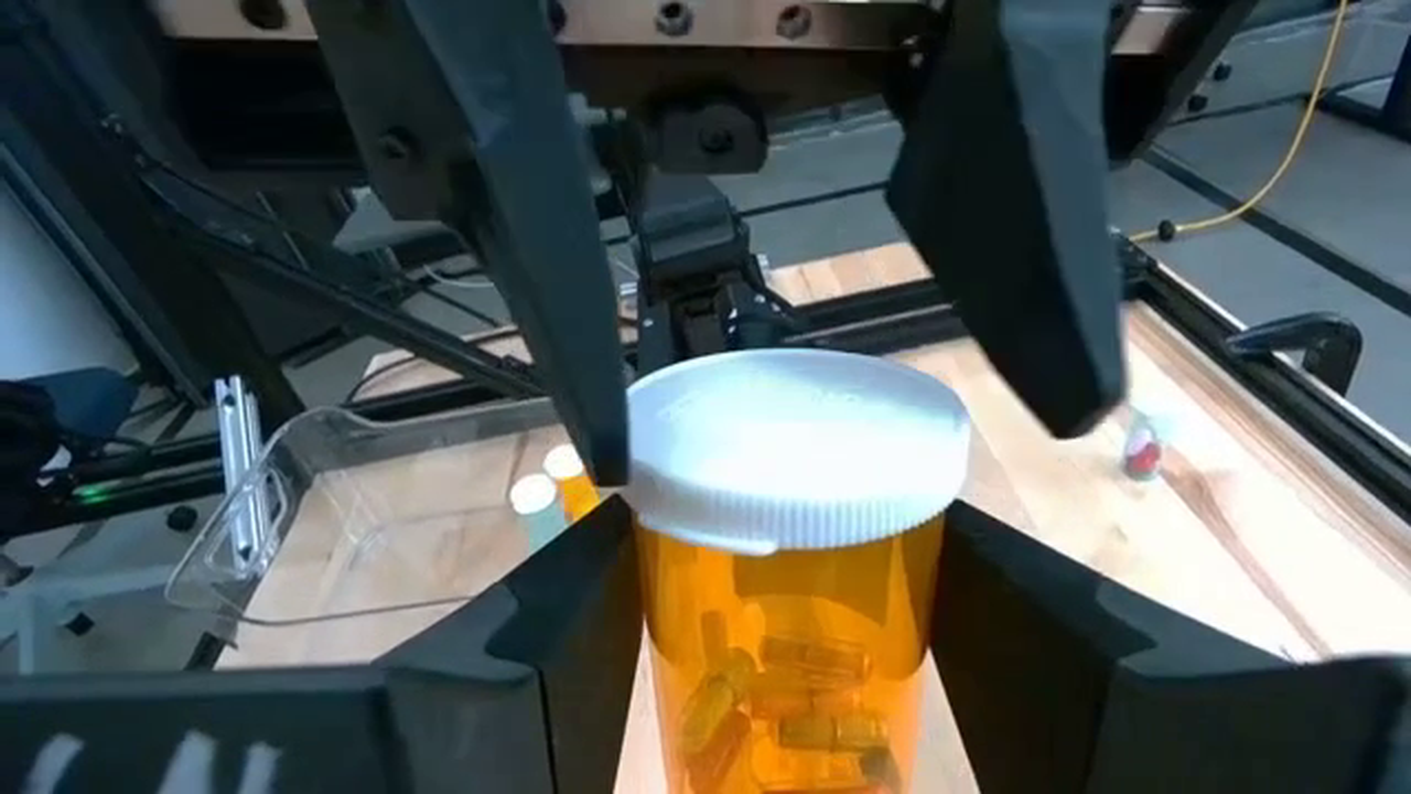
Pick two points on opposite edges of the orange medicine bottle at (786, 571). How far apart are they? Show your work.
Real size ≈ 3.5 cm
Edge pixels: (642, 571), (935, 571)
Size in the image = 935 − 642 = 293 px
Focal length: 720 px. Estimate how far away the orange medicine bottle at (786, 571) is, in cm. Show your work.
Distance = focal length × real size / size in the image = 720 × 3.5 / 293 = 8.6 cm
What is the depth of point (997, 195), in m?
0.089
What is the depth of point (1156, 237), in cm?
227.4
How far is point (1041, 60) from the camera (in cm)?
8.5
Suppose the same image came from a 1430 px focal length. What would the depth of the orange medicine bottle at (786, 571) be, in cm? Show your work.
Distance = focal length × real size / size in the image = 1430 × 3.5 / 293 = 17.1 cm
